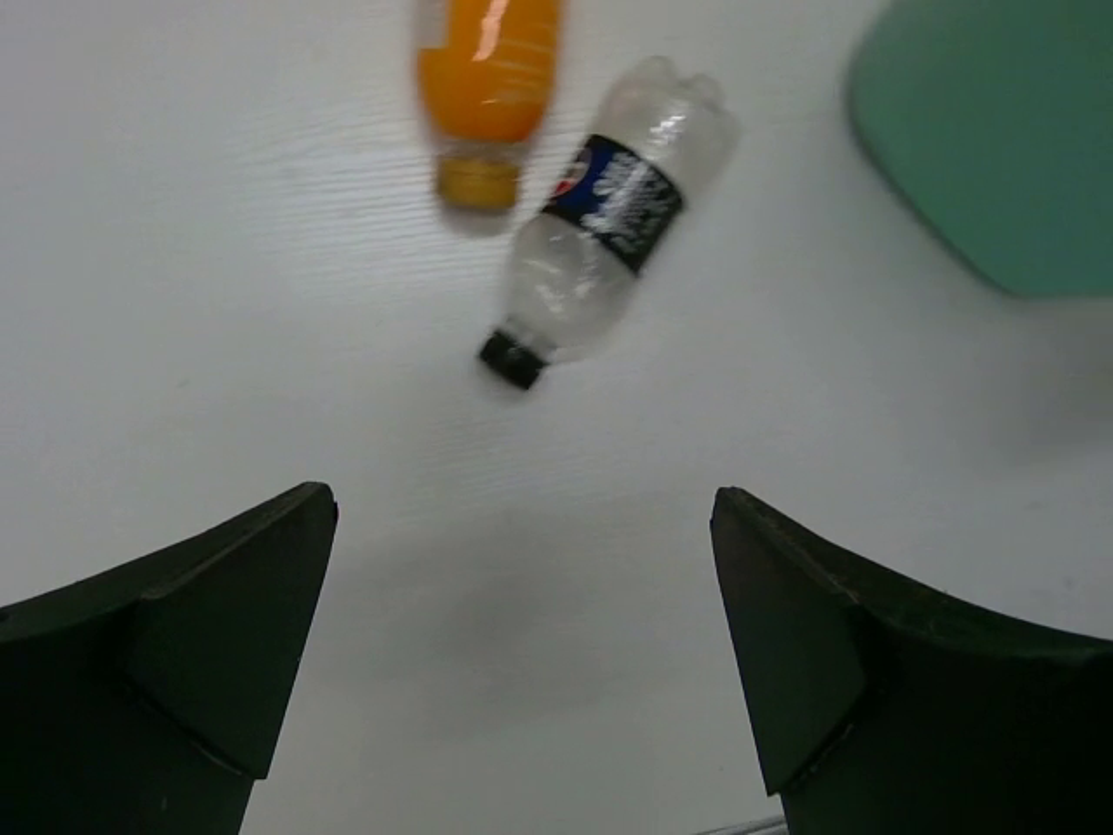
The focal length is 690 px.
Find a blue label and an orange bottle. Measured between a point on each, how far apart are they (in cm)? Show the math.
Blue label: pixel (616, 195), depth ≈ 28.4 cm
Orange bottle: pixel (484, 51), depth ≈ 26.7 cm
Offset across the image ≈ 7.5 cm
Depth offset = 28.4 − 26.7 = 1.7 cm
Straight-line distance = √(offset across the image² + depth offset²) = √(7.5² + 1.7²) = 7.7 cm
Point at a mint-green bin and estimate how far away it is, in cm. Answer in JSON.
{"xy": [979, 96], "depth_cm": 26.3}
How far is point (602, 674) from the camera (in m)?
0.369
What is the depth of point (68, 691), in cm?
7.0
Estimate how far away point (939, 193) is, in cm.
31.5
